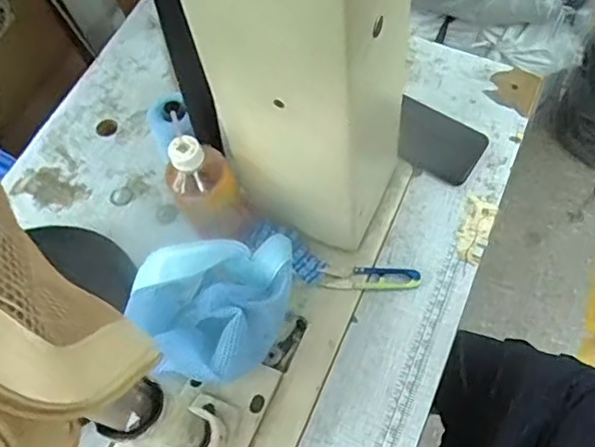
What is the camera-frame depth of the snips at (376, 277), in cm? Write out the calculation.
Edge pixels: (320, 279), (421, 278)
Actual size across the line of sight ~ 11.9 cm
Size in pixels = sqrt((421 - 320)**2 + (279 - 278)**2) = 101 px
Focal length ~ 590 px
Depth = focal length * actual size / size in pixels = 590 * 11.9 / 101 = 69.5 cm
